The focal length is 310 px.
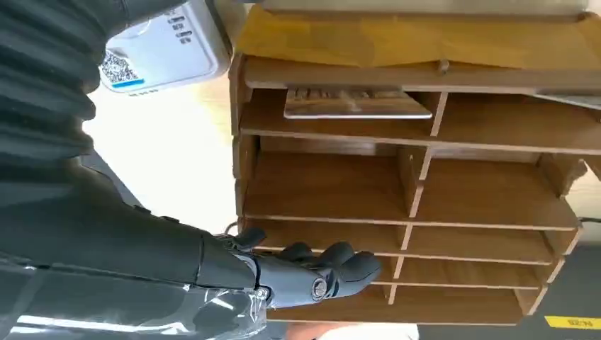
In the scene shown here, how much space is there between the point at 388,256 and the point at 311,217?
0.229 ft

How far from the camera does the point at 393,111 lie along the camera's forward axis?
4.58 inches

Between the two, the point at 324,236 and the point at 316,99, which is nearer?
the point at 316,99

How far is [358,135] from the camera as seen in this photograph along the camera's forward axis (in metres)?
0.158

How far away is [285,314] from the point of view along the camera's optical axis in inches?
8.51

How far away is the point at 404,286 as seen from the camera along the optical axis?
0.227 meters

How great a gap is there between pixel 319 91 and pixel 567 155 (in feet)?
0.532

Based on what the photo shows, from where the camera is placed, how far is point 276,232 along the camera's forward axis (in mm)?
195

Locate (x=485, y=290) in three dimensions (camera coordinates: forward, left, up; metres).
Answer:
(0.228, -0.139, -0.089)

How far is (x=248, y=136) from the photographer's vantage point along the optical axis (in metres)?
0.176

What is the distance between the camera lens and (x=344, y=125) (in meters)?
0.162

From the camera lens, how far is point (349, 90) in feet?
0.473

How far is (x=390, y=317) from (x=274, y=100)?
0.555 ft

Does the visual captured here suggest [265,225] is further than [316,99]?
Yes

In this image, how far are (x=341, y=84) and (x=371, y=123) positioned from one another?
0.030 metres

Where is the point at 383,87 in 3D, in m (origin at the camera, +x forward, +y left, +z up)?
(0.144, -0.039, 0.040)

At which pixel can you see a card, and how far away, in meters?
[358,104], 0.125 meters

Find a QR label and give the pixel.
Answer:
(119,69)
